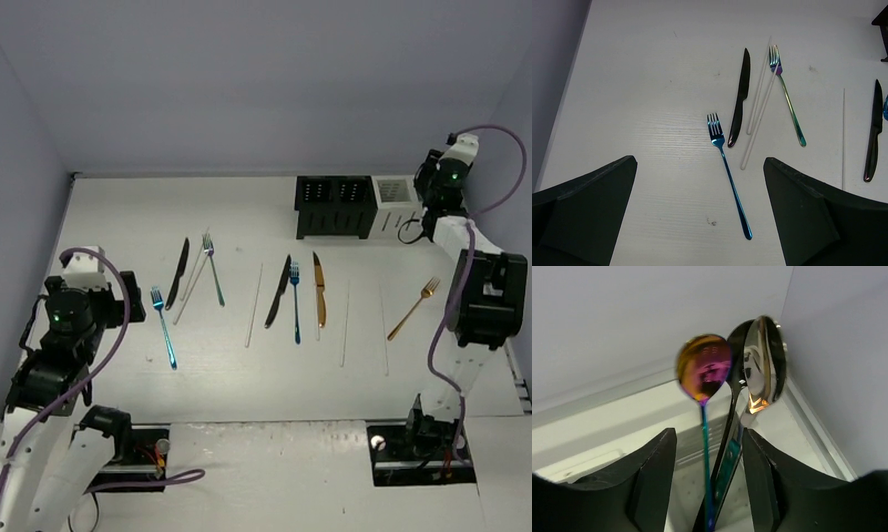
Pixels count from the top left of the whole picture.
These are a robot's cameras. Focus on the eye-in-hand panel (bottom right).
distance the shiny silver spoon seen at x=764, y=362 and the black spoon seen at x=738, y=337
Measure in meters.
0.025 m

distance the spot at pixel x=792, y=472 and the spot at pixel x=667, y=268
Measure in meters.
0.257 m

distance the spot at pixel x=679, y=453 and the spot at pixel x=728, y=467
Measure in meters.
0.052 m

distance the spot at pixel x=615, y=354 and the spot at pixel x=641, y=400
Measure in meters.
0.074 m

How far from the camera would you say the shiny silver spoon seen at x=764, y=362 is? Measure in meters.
0.160 m

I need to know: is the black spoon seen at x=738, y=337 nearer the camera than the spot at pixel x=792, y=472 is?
No

